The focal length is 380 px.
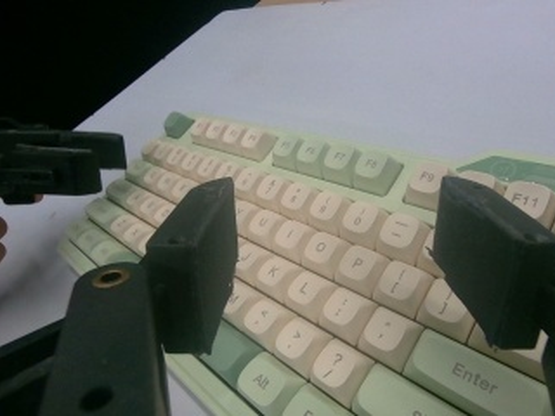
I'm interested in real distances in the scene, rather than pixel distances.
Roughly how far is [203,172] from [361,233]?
0.118 m

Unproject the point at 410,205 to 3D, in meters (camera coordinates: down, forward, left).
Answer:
(-0.001, 0.160, -0.058)

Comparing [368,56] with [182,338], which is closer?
[182,338]

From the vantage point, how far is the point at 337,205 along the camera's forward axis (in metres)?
0.168

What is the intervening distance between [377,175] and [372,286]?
0.052 m

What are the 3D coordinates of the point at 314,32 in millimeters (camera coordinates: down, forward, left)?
(-184, 391, -40)

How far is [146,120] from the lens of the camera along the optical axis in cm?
41.5

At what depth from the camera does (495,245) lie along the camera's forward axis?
2.97 inches

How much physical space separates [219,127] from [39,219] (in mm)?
216

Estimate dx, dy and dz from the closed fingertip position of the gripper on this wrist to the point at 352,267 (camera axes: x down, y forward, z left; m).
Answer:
(0.017, 0.038, -0.012)

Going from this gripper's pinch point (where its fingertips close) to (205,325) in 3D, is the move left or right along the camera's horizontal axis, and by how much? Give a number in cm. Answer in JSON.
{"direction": "left", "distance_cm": 3.3}

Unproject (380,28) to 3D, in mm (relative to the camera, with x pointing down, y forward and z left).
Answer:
(-165, 338, -95)

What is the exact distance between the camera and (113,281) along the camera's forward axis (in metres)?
0.074

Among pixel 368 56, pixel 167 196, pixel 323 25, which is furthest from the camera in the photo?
pixel 323 25

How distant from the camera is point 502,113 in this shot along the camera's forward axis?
210 mm

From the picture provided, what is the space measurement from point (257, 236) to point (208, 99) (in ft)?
0.797

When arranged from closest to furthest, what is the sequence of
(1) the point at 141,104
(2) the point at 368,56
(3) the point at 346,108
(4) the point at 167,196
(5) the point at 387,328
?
(5) the point at 387,328
(4) the point at 167,196
(3) the point at 346,108
(2) the point at 368,56
(1) the point at 141,104

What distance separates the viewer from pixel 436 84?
0.832 ft

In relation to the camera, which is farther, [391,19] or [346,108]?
[391,19]

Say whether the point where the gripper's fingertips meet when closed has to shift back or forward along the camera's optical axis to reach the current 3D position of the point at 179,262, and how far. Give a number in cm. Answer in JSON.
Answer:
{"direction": "back", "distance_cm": 3.7}

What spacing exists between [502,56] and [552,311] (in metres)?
0.236

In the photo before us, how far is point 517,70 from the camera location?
0.228m

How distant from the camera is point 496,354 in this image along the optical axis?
109 mm

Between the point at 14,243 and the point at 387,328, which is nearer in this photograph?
the point at 387,328

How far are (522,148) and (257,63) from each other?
0.282m

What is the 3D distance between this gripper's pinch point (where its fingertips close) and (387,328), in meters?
0.044

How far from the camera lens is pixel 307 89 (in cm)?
31.9
